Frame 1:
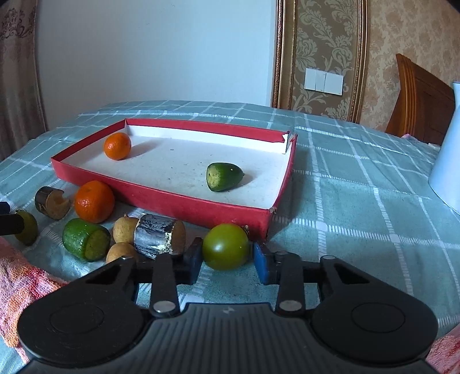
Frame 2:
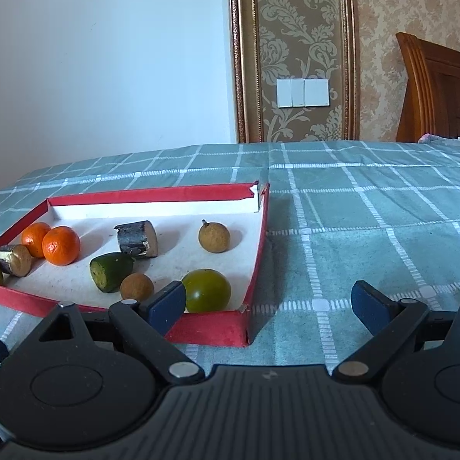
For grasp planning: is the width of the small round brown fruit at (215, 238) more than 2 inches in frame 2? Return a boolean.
False

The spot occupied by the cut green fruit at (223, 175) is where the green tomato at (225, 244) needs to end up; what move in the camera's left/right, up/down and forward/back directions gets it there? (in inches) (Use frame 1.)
0.2 inches left, 1.9 inches up, 3.9 inches forward

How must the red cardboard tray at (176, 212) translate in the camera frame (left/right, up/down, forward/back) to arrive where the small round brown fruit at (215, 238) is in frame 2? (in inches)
2.4 inches right, 1.0 inches down, 2.9 inches back

